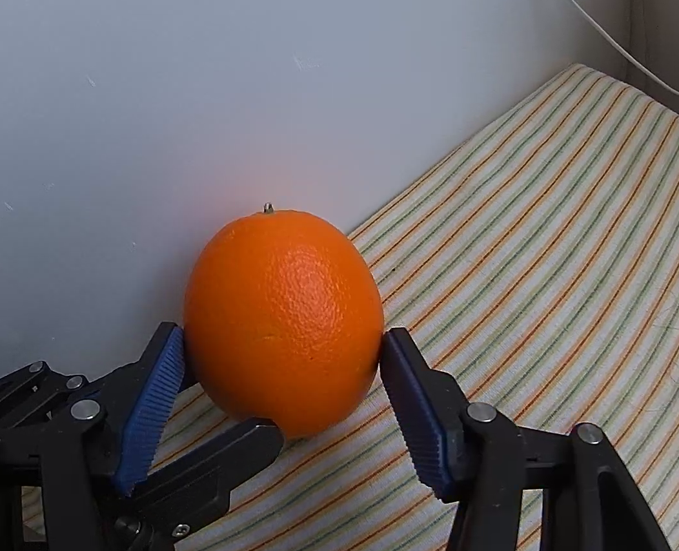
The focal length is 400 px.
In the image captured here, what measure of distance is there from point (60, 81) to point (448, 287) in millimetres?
146

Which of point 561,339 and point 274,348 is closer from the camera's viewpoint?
point 274,348

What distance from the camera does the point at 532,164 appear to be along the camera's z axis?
0.535 feet

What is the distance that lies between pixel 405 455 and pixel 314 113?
0.387 feet

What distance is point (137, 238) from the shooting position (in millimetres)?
118

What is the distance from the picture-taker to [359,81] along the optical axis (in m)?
0.124

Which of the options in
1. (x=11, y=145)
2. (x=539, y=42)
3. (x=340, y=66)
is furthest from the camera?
(x=539, y=42)

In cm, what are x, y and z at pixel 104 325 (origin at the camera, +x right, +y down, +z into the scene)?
(-8.9, 2.1, 13.2)

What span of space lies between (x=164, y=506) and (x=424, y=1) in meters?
0.169

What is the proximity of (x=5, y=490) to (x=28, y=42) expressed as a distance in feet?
0.337

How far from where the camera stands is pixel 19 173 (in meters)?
0.081

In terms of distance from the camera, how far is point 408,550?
104 mm

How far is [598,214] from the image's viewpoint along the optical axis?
0.140m

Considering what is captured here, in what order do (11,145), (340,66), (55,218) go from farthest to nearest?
(340,66), (55,218), (11,145)

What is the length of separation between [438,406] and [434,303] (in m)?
0.072

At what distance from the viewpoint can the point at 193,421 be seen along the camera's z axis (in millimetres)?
150

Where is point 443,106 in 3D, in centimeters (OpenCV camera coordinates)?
(4.6, -7.0, 15.3)

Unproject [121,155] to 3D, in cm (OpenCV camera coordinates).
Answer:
(-6.2, -3.4, 9.7)

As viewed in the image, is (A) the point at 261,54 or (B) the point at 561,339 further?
(B) the point at 561,339

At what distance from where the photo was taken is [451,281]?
5.92 inches

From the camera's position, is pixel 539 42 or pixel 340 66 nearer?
pixel 340 66

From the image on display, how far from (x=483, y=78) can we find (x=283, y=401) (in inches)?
6.06

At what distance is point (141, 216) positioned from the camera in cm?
11.3
